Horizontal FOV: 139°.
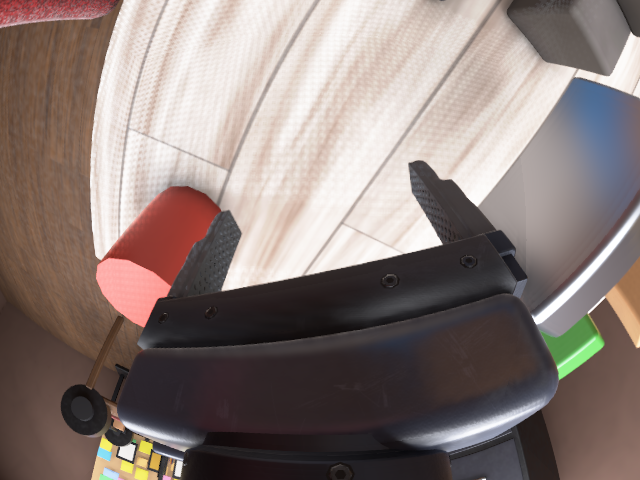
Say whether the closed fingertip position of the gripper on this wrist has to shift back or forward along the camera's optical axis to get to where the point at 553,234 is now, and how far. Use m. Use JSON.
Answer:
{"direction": "back", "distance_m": 0.062}

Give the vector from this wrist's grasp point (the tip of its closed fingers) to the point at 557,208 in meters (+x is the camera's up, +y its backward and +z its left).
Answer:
(-0.008, 0.061, -0.120)

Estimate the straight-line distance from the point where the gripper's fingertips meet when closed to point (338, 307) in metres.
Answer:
0.103

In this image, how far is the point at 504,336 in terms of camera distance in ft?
0.130

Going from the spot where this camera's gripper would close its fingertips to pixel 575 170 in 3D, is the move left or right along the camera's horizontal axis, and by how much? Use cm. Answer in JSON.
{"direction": "right", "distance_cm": 13.1}

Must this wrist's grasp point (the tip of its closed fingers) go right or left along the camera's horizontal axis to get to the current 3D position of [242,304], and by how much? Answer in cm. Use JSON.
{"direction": "left", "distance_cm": 2.1}

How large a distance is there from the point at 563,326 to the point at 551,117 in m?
0.123

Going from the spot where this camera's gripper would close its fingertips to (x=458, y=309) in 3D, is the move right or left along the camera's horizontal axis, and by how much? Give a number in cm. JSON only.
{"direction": "right", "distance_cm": 3.0}

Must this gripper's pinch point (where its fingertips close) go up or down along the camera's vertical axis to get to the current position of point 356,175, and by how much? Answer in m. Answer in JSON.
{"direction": "up", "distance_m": 0.044}

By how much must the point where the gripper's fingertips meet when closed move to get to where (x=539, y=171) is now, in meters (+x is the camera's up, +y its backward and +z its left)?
(0.014, 0.046, -0.124)

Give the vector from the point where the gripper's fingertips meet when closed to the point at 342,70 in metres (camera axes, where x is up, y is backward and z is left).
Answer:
(0.130, -0.050, -0.021)

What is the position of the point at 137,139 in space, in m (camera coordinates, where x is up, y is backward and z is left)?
(0.115, -0.235, 0.209)

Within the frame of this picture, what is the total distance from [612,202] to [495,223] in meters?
0.073

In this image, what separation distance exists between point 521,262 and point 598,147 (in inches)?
3.02

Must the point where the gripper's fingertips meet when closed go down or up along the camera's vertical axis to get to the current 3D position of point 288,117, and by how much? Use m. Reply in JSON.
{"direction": "up", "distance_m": 0.094}

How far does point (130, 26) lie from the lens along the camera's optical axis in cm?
15.5

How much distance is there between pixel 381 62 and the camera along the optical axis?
198 millimetres

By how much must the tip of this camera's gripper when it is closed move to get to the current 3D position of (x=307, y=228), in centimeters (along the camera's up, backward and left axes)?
(-1.0, -15.9, 1.4)

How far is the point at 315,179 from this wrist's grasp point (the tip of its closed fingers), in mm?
126

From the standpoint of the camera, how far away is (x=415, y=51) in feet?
0.620
